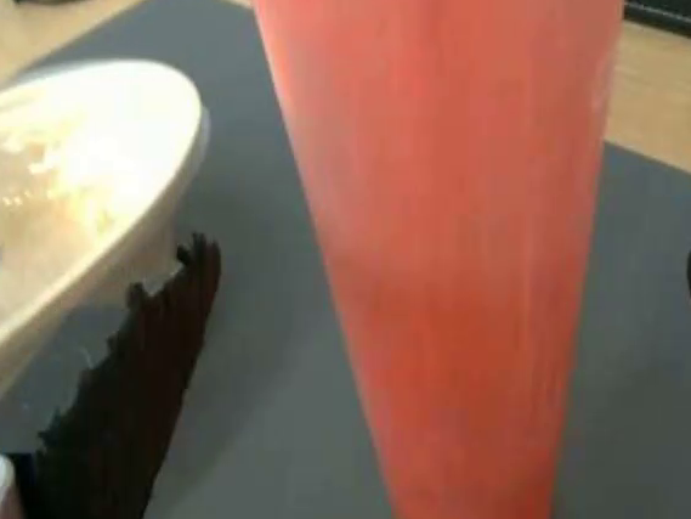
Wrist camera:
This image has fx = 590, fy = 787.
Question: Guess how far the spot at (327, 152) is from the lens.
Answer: 107 millimetres

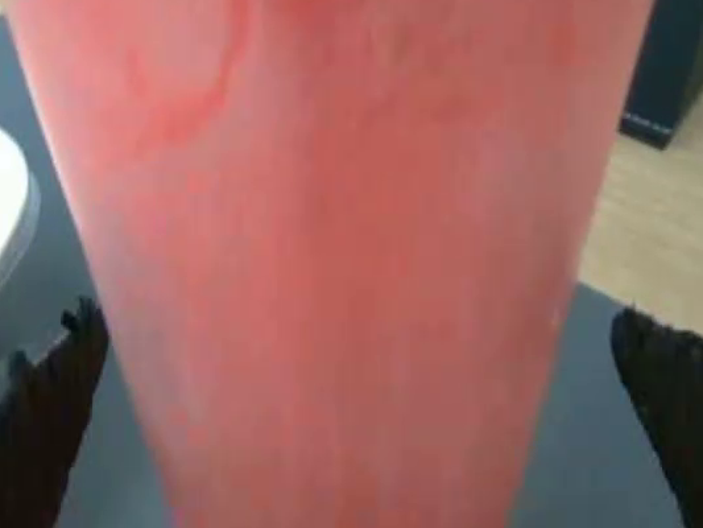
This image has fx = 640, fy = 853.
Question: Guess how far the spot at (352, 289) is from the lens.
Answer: 63 millimetres

